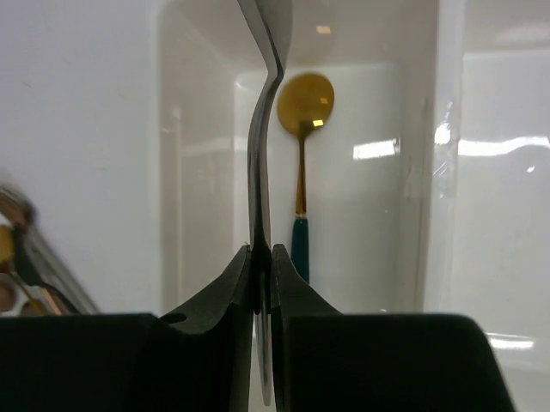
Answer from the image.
distance camera to the point at (19, 144) (millimeters) = 313
depth reading for the point at (134, 348) (millimeters) = 31
the point at (270, 202) range from camera (millimeters) = 253
Distance (the point at (39, 397), the point at (134, 348)) (millimeters) = 8
depth gap the point at (86, 75) vs the point at (39, 397) (millimeters) = 261
